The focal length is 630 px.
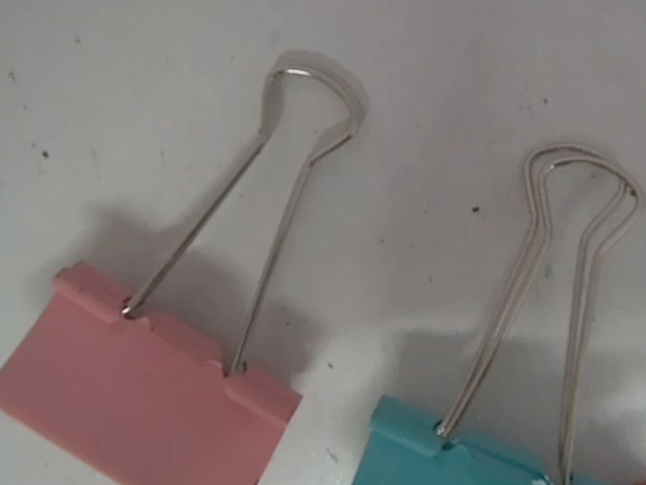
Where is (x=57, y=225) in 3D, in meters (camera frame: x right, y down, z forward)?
(-0.053, -0.004, 0.138)

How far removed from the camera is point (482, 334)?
0.412ft

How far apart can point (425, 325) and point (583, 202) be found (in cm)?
3.8

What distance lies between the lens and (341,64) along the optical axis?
12.2 cm

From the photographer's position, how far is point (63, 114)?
0.440ft

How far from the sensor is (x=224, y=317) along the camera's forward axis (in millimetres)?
134

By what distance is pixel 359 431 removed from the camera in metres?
0.133

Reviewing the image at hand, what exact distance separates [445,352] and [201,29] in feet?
0.253

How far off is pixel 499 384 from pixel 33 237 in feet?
0.326

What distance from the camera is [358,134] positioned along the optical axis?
0.404 ft

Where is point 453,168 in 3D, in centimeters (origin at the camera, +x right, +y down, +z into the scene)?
(2.6, -1.4, 12.1)

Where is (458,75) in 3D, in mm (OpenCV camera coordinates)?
(27, -30, 118)

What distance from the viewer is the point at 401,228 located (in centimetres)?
12.5

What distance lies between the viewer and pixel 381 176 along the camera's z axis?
12.4 centimetres

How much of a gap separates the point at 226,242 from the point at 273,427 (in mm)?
34

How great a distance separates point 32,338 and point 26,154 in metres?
0.036

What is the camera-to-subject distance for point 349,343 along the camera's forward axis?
13.0cm

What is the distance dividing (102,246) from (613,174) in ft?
0.339
